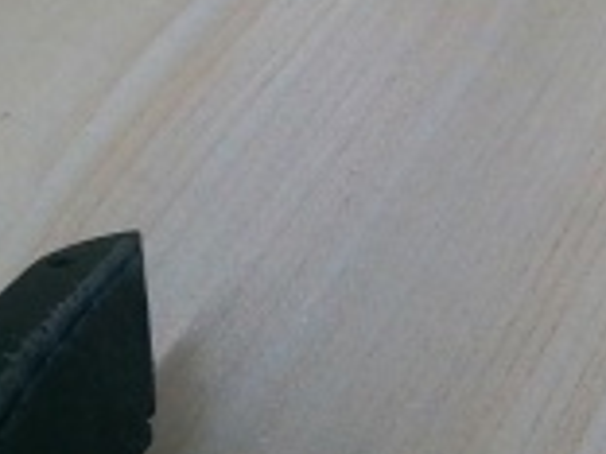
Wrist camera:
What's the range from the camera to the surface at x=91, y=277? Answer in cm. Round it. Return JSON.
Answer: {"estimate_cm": 8}
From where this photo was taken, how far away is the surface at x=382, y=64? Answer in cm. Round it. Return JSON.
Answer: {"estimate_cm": 13}
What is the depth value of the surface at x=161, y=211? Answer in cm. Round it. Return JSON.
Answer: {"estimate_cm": 12}
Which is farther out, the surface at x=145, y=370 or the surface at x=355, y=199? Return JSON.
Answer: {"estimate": "surface at x=355, y=199"}
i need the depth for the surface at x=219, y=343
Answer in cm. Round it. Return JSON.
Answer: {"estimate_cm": 11}
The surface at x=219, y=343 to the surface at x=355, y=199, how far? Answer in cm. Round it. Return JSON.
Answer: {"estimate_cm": 3}
